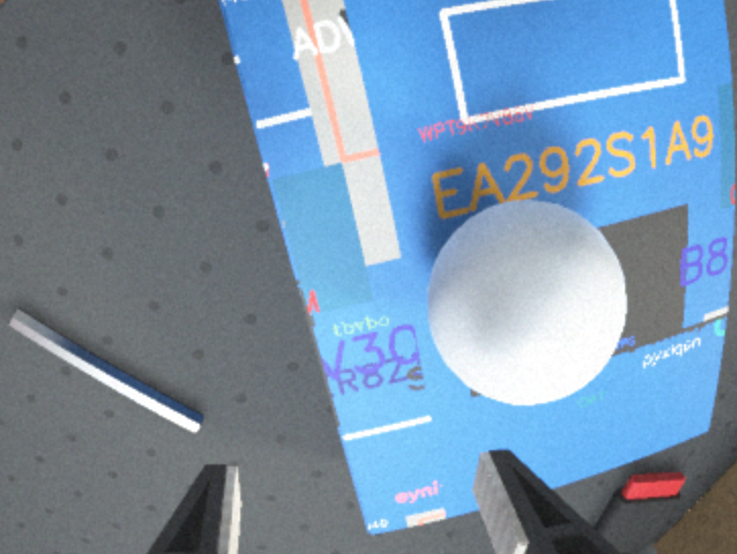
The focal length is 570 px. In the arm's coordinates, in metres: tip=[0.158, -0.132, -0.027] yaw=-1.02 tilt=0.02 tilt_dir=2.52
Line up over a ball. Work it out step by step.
Ball: at (526, 302)
Spot straight below the gripper: (336, 310)
Offset right in the image ≈ 0.030 m
Offset up in the image ≈ 0.020 m
Image right, in the arm's axes = (cos(yaw), sin(yaw)) = (cos(-1.02), sin(-1.02)) = (0.523, -0.852)
Image up, in the arm's axes = (-sin(yaw), cos(yaw)) = (0.852, 0.523)
Move = offset right × image right + offset up × image up = 0.030 × (0.523, -0.852) + 0.020 × (0.852, 0.523) = (0.033, -0.015) m
New position = tip + move = (0.158, -0.132) + (0.033, -0.015) = (0.191, -0.147) m
Length of the move = √(0.033² + (-0.015)²) = 0.036 m
Lined up to begin with (within 0.02 m)? 0.036 ≥ 0.02, so no
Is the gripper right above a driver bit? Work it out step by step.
Driver bit: at (104, 371)
Spot straight below the gripper: (336, 310)
Offset right in the image ≈ -0.075 m
Offset up in the image ≈ -0.037 m
Image right, in the arm's axes = (cos(yaw), sin(yaw)) = (cos(-1.02), sin(-1.02)) = (0.523, -0.852)
Image up, in the arm's axes = (-sin(yaw), cos(yaw)) = (0.852, 0.523)
Move = offset right × image right + offset up × image up = -0.075 × (0.523, -0.852) + (-0.037) × (0.852, 0.523) = (-0.071, 0.045) m
New position = tip + move = (0.158, -0.132) + (-0.071, 0.045) = (0.087, -0.087) m
Length of the move = √((-0.071)² + 0.045²) = 0.084 m
Lined up (within 0.02 m)? 0.084 ≥ 0.02, so no
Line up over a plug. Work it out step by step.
Plug: at (640, 510)
Spot straight below the gripper: (336, 310)
Offset right in the image ≈ 0.140 m
Offset up in the image ≈ -0.120 m
Image right, in the arm's axes = (cos(yaw), sin(yaw)) = (cos(-1.02), sin(-1.02)) = (0.523, -0.852)
Image up, in the arm's axes = (-sin(yaw), cos(yaw)) = (0.852, 0.523)
Move = offset right × image right + offset up × image up = 0.140 × (0.523, -0.852) + (-0.120) × (0.852, 0.523) = (-0.029, -0.182) m
New position = tip + move = (0.158, -0.132) + (-0.029, -0.182) = (0.129, -0.314) m
Length of the move = √((-0.029)² + (-0.182)²) = 0.184 m
Lined up to begin with (within 0.02 m)? 0.184 ≥ 0.02, so no
